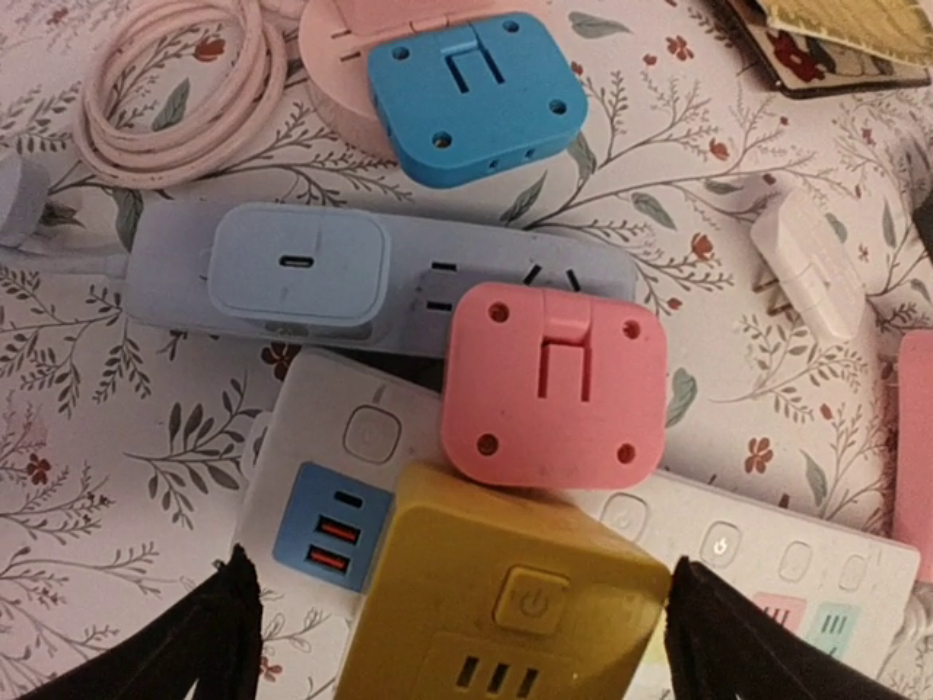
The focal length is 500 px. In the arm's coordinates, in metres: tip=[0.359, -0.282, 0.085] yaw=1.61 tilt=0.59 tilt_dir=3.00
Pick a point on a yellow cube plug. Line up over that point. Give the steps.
Yellow cube plug: at (506, 597)
Where the gripper would land: (464, 594)
Gap right in the image ≈ 0.006 m
Gap up in the image ≈ 0.004 m
Image right, in the arm's axes = (cos(yaw), sin(yaw)) = (cos(1.61), sin(1.61)) = (-0.039, 0.999)
Image up, in the arm's axes = (-sin(yaw), cos(yaw)) = (-0.999, -0.039)
Move = gap right · image right + gap up · image up = 0.006 · (-0.039, 0.999) + 0.004 · (-0.999, -0.039) = (-0.004, 0.006) m
Target = tip + move = (0.359, -0.282) + (-0.004, 0.006) = (0.355, -0.276) m
Distance to move = √((-0.004)² + 0.006²) = 0.007 m
Lined up to begin with (within 0.02 m)? 0.007 < 0.02, so yes
